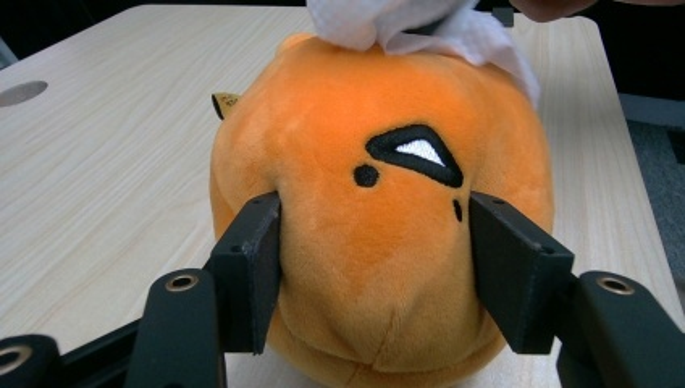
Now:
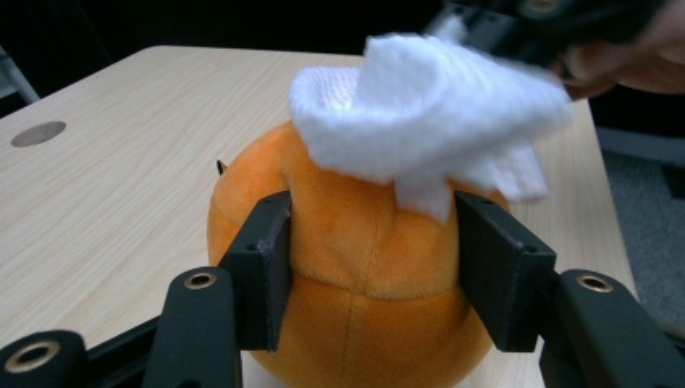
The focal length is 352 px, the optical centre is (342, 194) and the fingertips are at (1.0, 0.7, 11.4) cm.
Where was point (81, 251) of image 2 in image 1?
[66, 206]
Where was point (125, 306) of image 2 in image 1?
[112, 259]
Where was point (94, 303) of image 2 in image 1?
[79, 257]
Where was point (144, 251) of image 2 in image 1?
[132, 205]
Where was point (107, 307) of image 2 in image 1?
[93, 261]
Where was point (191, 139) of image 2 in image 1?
[181, 94]
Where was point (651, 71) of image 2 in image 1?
out of view
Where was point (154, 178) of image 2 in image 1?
[142, 133]
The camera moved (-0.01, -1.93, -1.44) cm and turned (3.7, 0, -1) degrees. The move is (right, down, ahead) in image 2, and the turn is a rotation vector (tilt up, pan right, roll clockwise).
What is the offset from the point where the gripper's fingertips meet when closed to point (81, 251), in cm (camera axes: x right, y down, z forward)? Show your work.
In image 1: (66, 206)
Lens distortion: small
Corrected for the turn = (66, 206) rotated by (-3.7, 0, 1) degrees = (65, 224)
Disparity in y = 224 - 251 = -27 px
Pixels from centre = 224 - 194 = 30 px
Depth = (focal length * move down - pixels from centre * move ahead) / disparity = (352 * (-1.93) - 30 * (-1.44)) / (-27) = (-679.36 - (-43.2)) / (-27) = -636.16 / (-27) = 23.6 cm
Right of the camera ≈ -17.7 cm
Down from the camera ≈ 3.9 cm
Offset = (right, down, depth) - fingertips = (-17.7, 3.9, 23.6) - (1.0, 0.7, 11.4) = (-18.7, 3.2, 12.2) cm
Would closing now pinch that exact spot? no
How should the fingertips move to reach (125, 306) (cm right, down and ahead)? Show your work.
In image 1: (112, 259)
Lens distortion: small
Corrected for the turn = (112, 259) rotated by (-3.7, 0, 1) degrees = (108, 279)
Disparity in y = 279 - 306 = -27 px
Pixels from centre = 279 - 194 = 85 px
Depth = (focal length * move down - pixels from centre * move ahead) / disparity = (352 * (-1.93) - 85 * (-1.44)) / (-27) = (-679.36 - (-122.4)) / (-27) = -556.96 / (-27) = 20.6 cm
Right of the camera ≈ -12.9 cm
Down from the camera ≈ 6.6 cm
Offset = (right, down, depth) - fingertips = (-12.9, 6.6, 20.6) - (1.0, 0.7, 11.4) = (-13.9, 5.9, 9.2) cm
Would closing now pinch that exact spot? no
